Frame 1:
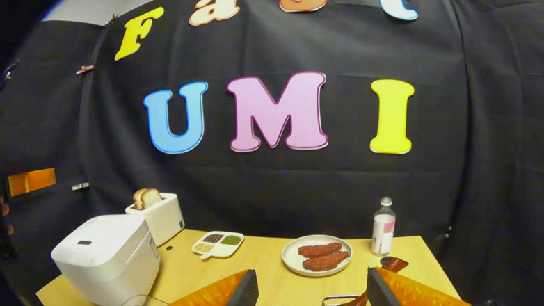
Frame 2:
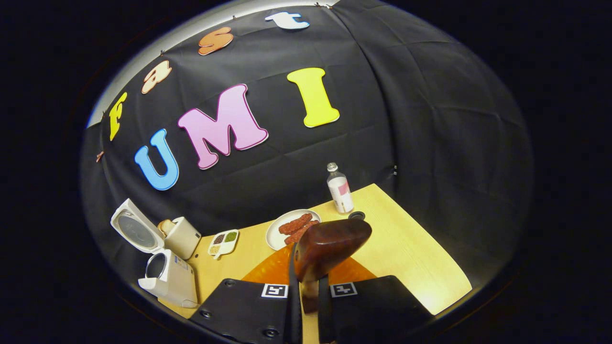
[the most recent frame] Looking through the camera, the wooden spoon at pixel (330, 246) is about 6 centimeters away.
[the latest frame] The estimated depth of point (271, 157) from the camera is 63 centimeters.
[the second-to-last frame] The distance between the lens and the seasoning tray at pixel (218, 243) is 69 centimeters.
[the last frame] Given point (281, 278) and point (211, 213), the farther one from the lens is point (211, 213).
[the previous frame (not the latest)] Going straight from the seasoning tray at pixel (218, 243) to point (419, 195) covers 79 centimeters.
